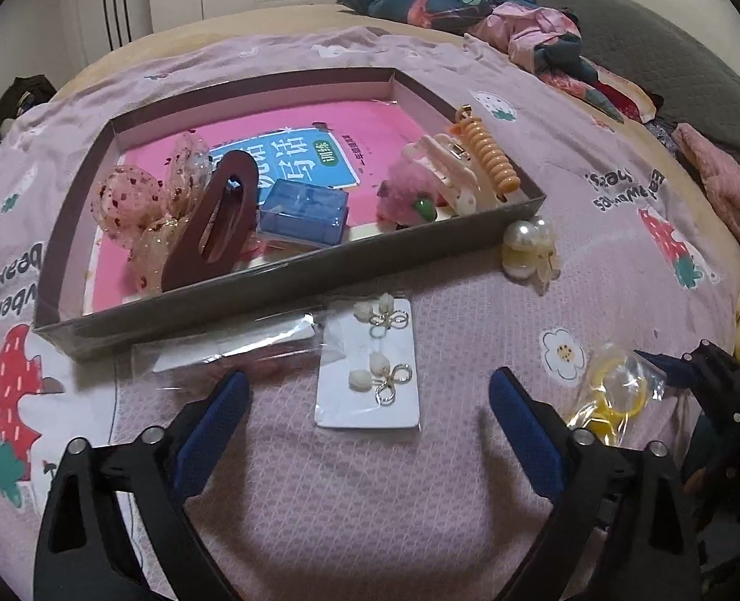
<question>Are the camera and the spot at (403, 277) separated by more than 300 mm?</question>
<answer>No.</answer>
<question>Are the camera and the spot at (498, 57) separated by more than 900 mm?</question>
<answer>No.</answer>
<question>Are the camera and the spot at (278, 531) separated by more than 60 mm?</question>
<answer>Yes.</answer>
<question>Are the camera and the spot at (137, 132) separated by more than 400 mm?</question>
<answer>No.</answer>
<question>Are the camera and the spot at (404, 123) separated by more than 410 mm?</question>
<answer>No.</answer>
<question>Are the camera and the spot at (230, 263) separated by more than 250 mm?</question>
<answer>No.</answer>
